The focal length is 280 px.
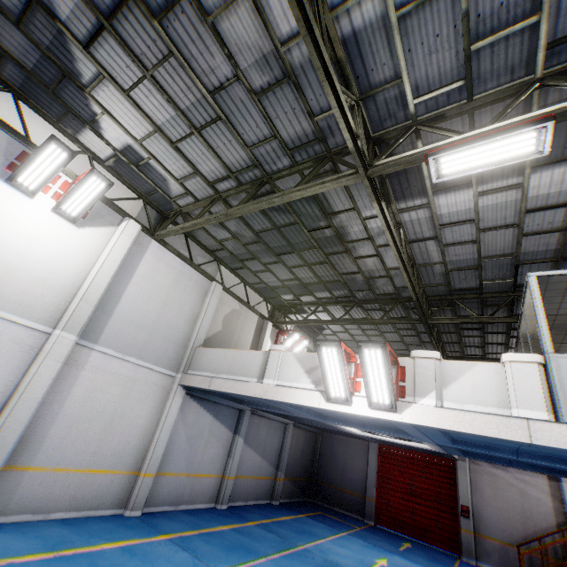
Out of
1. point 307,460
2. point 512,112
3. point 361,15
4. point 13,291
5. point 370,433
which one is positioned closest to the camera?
point 361,15

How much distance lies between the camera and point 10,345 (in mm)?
6691

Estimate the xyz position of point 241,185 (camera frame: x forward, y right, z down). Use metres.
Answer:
(8.37, -1.24, -2.89)

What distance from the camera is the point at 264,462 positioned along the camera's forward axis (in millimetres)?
13875

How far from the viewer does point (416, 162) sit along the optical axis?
5.37 m

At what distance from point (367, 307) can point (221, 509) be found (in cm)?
1036

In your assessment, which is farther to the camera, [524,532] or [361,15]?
[524,532]

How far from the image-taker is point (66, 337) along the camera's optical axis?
24.4ft

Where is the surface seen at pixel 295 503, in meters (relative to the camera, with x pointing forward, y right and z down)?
(15.23, 0.64, 11.82)

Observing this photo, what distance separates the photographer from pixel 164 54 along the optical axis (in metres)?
5.77

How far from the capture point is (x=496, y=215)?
24.4 feet

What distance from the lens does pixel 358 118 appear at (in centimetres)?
568

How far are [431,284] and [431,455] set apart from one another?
1017cm

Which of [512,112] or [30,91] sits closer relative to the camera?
[512,112]

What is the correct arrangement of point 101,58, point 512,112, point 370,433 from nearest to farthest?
point 512,112, point 101,58, point 370,433

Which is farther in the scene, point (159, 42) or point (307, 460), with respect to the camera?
point (307, 460)

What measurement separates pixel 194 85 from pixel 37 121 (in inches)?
189

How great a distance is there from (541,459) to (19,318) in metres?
13.3

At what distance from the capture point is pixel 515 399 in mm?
5211

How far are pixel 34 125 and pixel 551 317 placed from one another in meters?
14.4

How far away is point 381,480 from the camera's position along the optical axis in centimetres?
1563

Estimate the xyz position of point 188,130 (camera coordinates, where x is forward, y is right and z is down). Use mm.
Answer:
(7211, -2422, -3887)

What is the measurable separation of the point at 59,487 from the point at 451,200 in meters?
12.5
